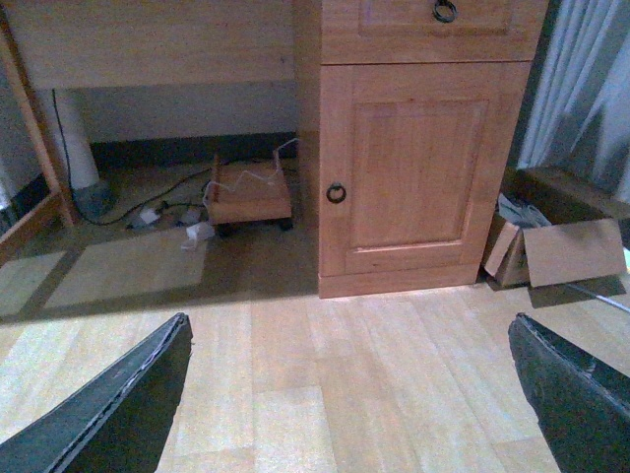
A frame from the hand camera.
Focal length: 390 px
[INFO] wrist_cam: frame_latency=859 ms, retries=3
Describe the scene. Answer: A wooden desk with a cabinet door and a drawer above it stands on a light wood-look floor. Under the desk are cables and a low wooden stand, and an open cardboard box sits to the right near a pale curtain. Two dark gripper fingers reach in from the lower corners.
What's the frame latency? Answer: 859 ms
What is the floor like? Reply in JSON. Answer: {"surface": "floor", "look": "light wood"}
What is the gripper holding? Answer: Nothing
What distance is the spot at [198, 298] from the camera at (meters)? Answer: That's 0.980 meters.
